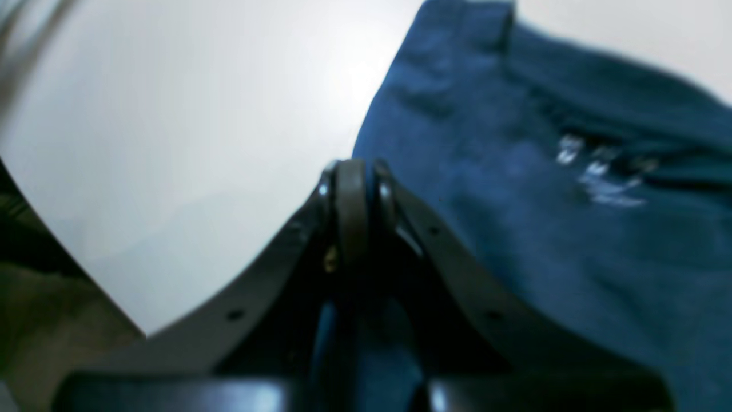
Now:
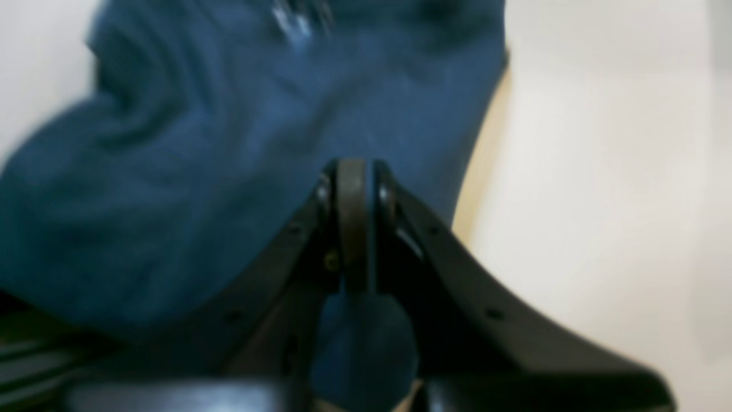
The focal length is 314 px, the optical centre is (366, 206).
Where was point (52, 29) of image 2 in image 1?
[297, 133]
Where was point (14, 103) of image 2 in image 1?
[247, 206]
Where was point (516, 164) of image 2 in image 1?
out of view
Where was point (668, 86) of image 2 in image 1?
out of view
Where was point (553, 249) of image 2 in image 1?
out of view
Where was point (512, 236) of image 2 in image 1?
out of view
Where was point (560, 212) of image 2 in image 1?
out of view
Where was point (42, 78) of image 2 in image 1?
[279, 185]
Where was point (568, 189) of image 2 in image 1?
out of view
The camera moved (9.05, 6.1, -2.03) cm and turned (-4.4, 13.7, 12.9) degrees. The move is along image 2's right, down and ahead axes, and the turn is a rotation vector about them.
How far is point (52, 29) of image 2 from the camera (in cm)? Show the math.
In image 1: (297, 133)
Lens distortion: too large to triangulate
Depth ≈ 17.0 cm
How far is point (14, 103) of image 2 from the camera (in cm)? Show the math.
In image 1: (247, 206)
Lens distortion: too large to triangulate
Depth ≈ 16.3 cm
